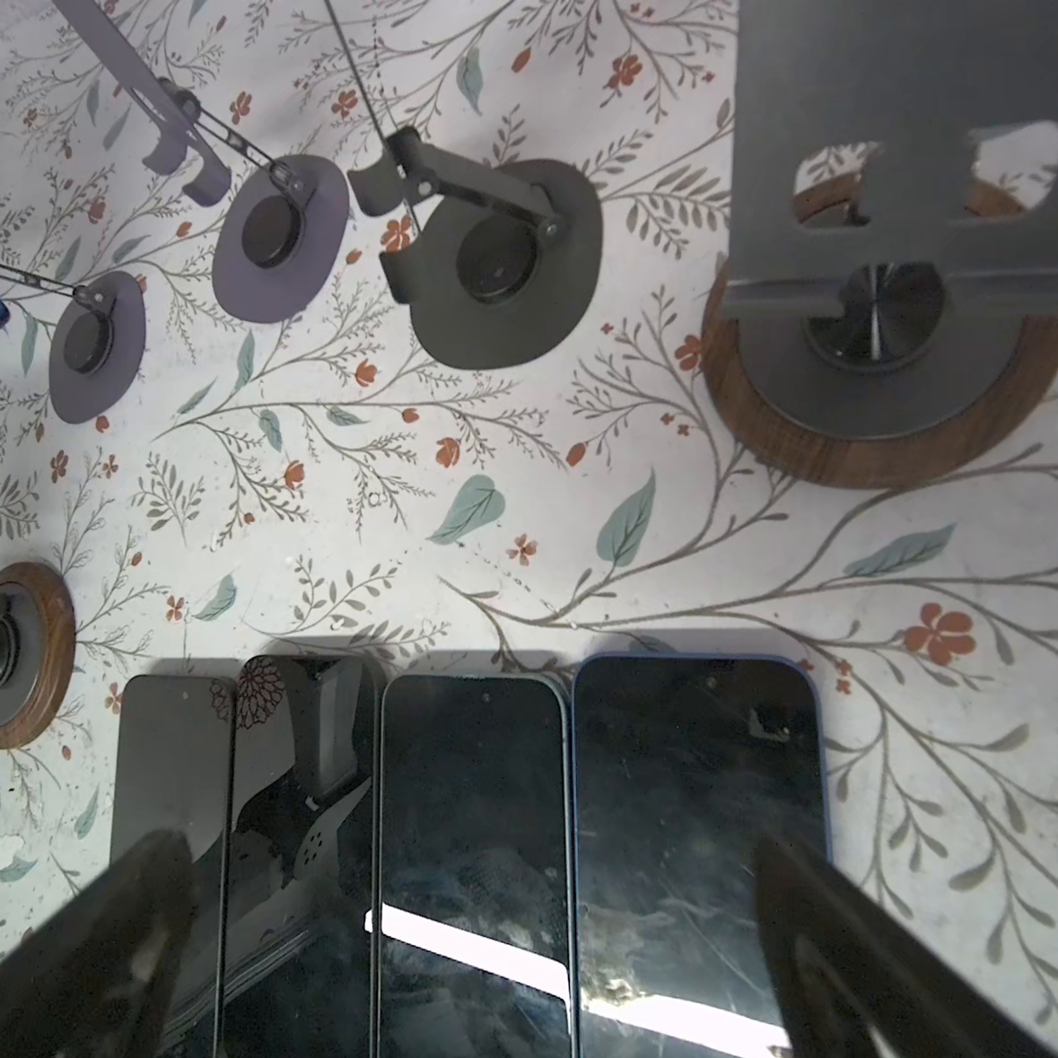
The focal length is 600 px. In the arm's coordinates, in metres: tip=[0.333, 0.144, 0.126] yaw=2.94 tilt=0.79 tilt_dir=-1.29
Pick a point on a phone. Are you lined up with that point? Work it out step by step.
Phone: at (471, 910)
Going straight down, the gripper lands at: (619, 772)
Error right in the image ≈ -0.052 m
Error up in the image ≈ -0.045 m
Image right, in the arm's axes = (cos(yaw), sin(yaw)) = (cos(2.94), sin(2.94)) = (-0.980, 0.200)
Image up, in the arm's axes = (-sin(yaw), cos(yaw)) = (-0.200, -0.980)
Move = error right × image right + error up × image up = -0.052 × (-0.980, 0.200) + (-0.045) × (-0.200, -0.980) = (0.060, 0.034) m
Goal = tip + move = (0.333, 0.144) + (0.060, 0.034) = (0.393, 0.178) m
Distance to move = √(0.060² + 0.034²) = 0.069 m
Lined up (within 0.02 m)? 0.069 ≥ 0.02, so no
